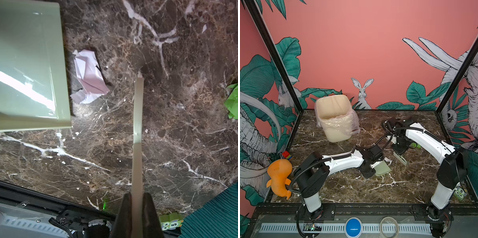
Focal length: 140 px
In this image, the depth of the spot at pixel (205, 168) is roughly 296 millimeters.
The distance separating the crumpled pink-white scrap located at (89, 76) and the spot at pixel (80, 109) is roughly 48 millimeters.
The range from the camera to the crumpled pink-white scrap located at (89, 76) is 191 millimeters.
